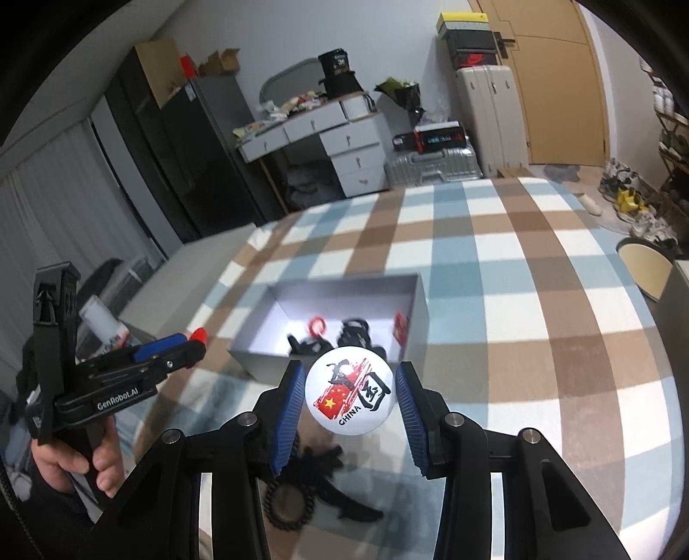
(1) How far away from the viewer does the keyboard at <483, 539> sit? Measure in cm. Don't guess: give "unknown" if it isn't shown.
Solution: unknown
(2) Which sits further from the lens, the surface at <313, 194> or the surface at <291, 510>?
Solution: The surface at <313, 194>
(3) What's the range from the camera to the surface at <203, 389>? Measure in cm.
Solution: 30.1 centimeters
(4) What's nearer the camera in this picture, the surface at <392, 341> or the box at <416, 301>? Don't guess: give "unknown" if it isn't shown.
Solution: The box at <416, 301>
